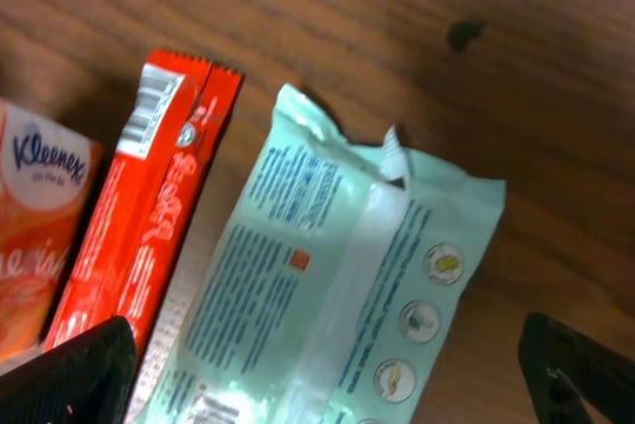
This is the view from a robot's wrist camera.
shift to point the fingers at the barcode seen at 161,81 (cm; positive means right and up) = [-5.5, +5.7]
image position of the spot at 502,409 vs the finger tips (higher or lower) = lower
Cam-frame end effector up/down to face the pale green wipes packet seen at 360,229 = up
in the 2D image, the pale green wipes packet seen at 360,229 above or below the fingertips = above
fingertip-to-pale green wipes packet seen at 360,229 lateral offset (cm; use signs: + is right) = +1.2
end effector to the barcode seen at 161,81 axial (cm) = 6.5
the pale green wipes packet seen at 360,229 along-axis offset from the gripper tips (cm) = 3.1
